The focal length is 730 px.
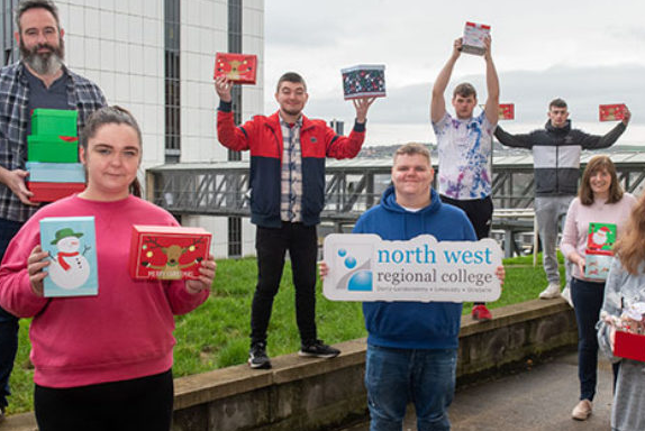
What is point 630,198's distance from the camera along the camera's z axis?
17.8ft

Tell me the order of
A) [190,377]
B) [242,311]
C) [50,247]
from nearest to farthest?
[50,247]
[190,377]
[242,311]

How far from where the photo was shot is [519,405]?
231 inches

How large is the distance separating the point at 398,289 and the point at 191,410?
1.58 m

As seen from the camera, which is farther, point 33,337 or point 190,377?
point 190,377

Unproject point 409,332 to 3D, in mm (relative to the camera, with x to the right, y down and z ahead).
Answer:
(454, 611, 3756)

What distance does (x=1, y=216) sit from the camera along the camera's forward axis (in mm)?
3904

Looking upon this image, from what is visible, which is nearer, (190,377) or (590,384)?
(190,377)

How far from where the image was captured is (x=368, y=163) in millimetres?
28337

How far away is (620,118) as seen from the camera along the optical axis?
7.96 metres

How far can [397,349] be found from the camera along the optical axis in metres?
3.81

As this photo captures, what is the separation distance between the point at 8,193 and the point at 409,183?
2.10 metres

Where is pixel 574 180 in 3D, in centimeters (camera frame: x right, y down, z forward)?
(262, -37, 741)

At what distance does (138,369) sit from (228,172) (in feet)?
118

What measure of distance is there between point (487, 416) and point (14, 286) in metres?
3.99

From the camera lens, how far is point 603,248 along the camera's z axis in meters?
4.97

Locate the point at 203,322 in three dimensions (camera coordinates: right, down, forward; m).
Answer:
(-1.06, 0.96, 6.55)

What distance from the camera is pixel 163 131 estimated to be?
52.0 meters

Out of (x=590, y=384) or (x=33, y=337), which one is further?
(x=590, y=384)

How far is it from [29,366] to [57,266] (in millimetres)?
2965

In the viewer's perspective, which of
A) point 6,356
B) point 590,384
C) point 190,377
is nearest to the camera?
point 6,356

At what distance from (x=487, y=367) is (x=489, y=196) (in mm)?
1597

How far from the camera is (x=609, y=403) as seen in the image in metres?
5.82
